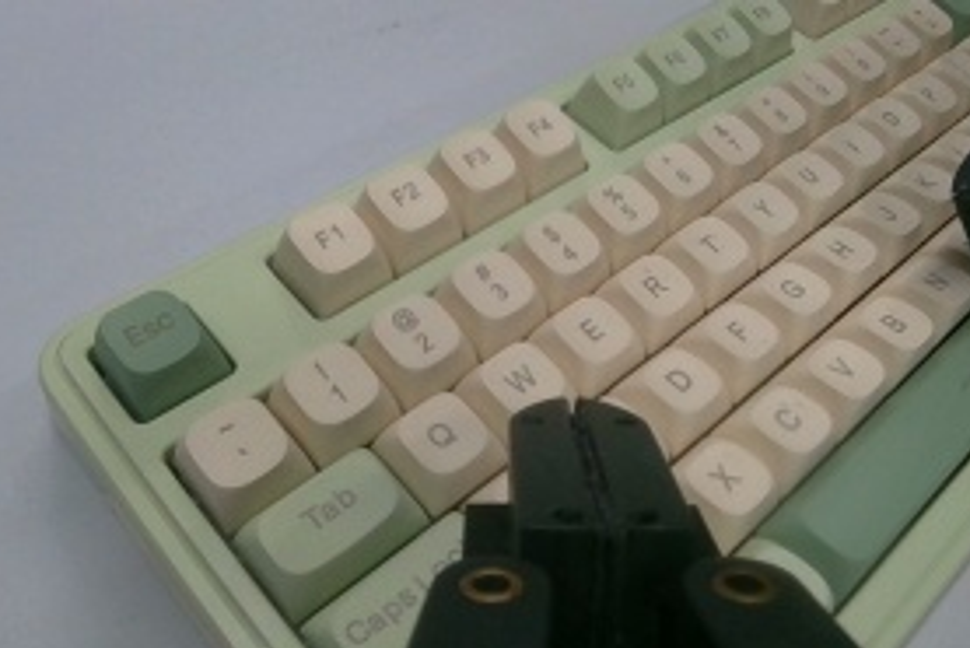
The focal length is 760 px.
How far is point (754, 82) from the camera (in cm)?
20.4
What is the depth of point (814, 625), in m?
0.06
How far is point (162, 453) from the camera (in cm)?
13.0
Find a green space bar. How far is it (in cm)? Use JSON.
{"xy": [842, 516], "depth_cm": 13.3}
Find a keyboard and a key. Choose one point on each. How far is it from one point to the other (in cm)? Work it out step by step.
Keyboard: pixel (674, 246), depth ≈ 16.4 cm
Key: pixel (323, 534), depth ≈ 12.1 cm
Gap across the image ≈ 8.6 cm
Depth gap = 16.4 - 12.1 = 4.3 cm
Distance = √(gap across the image² + depth gap²) = √(8.6² + 4.3²) = 9.6 cm
